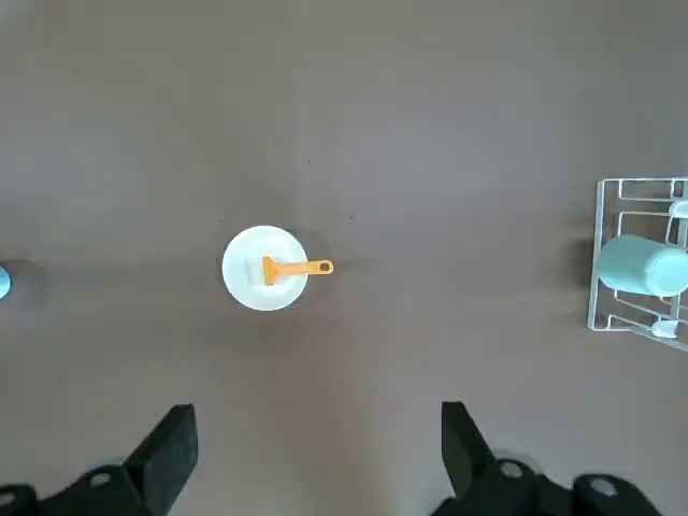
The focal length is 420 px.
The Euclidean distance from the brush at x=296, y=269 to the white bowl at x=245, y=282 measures 3 in.
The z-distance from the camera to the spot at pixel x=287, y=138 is 24 in.
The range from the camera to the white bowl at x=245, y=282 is 24 in.
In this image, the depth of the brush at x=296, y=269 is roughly 23 in.
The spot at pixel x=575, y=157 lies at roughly 24 in from the camera.
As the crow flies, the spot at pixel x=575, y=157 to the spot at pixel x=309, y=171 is 15 in.
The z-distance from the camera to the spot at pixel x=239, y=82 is 23 in.
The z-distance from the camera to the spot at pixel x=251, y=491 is 26 in.
